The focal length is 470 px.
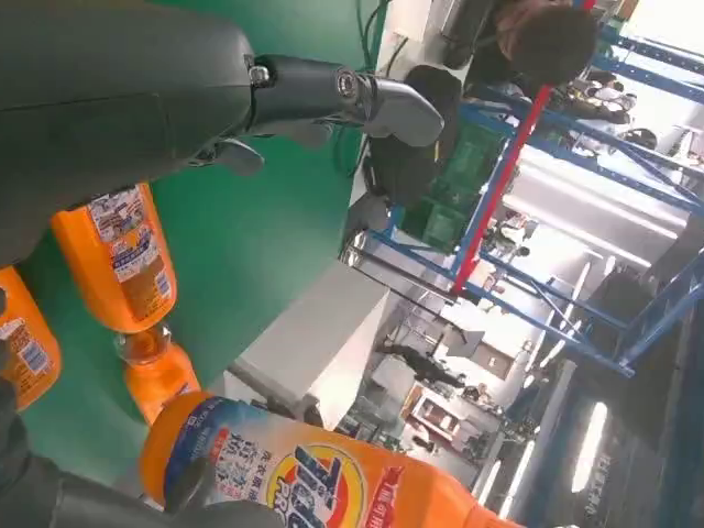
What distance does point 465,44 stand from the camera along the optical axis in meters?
1.04

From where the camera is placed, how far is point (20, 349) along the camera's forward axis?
36.5cm

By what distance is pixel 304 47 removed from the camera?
63.6 cm

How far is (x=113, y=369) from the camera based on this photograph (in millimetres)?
565

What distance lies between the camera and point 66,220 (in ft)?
1.16

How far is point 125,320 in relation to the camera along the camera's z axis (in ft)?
1.39

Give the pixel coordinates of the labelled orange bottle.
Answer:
(304,472)

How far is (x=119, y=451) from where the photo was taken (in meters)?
0.65
